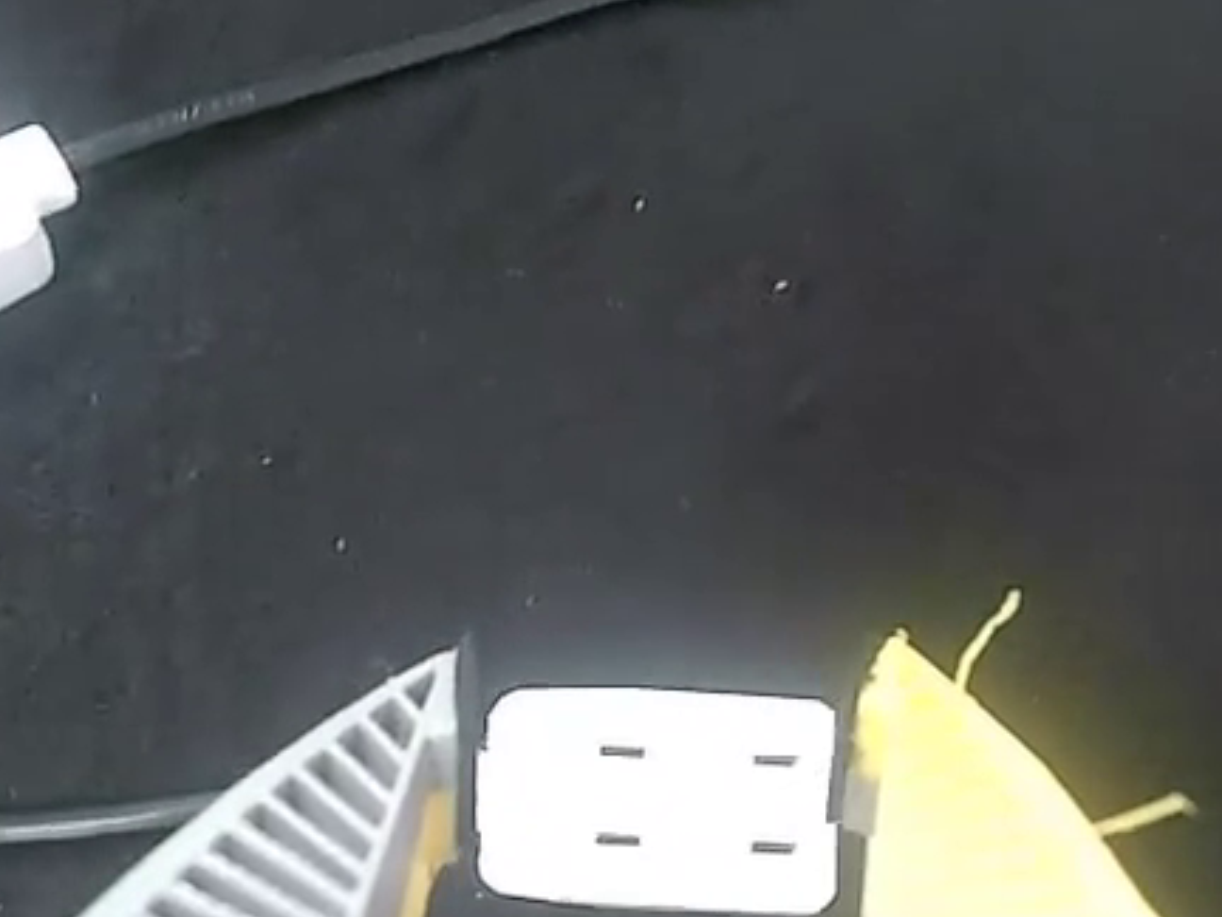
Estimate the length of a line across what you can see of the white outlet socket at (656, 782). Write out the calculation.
Real size ≈ 3.0 cm
Edges: (653, 908), (660, 688)
Size in the image = √((660 - 653)² + (908 - 688)²) = 220 px
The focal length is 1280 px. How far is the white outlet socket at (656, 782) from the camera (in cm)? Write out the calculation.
Depth = focal length · real size / size in the image = 1280 · 3.0 / 220 = 17.5 cm
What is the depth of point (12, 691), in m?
0.184
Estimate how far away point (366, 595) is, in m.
0.198
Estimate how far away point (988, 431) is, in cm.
23.0
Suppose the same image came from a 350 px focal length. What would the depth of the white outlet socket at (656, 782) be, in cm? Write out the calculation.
Depth = focal length · real size / size in the image = 350 · 3.0 / 220 = 4.8 cm
